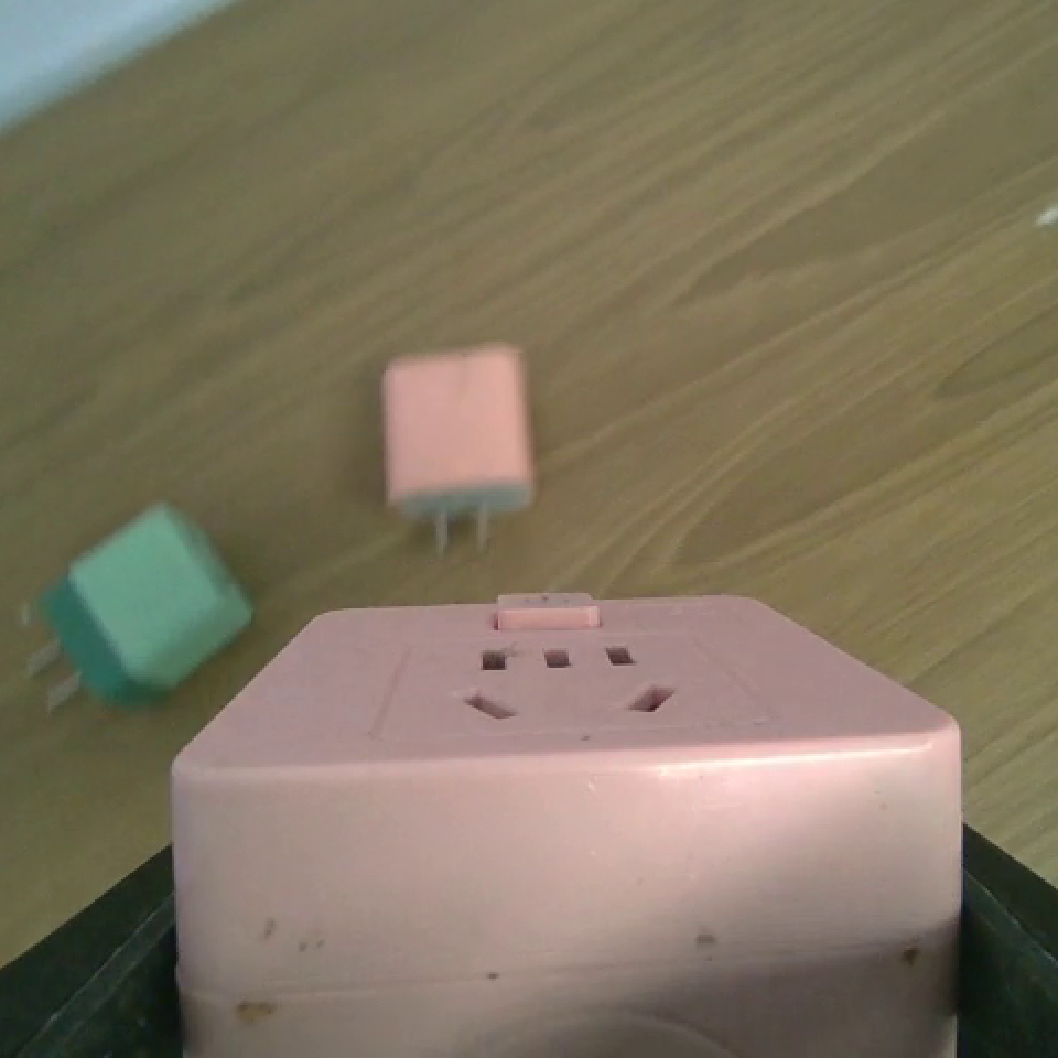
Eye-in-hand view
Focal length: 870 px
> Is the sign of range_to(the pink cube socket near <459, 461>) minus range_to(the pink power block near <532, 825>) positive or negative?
positive
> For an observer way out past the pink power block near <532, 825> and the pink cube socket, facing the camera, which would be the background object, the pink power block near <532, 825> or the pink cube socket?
the pink power block
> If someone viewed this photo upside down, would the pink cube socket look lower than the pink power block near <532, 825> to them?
yes
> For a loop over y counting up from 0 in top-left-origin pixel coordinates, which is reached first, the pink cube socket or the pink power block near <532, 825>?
the pink cube socket
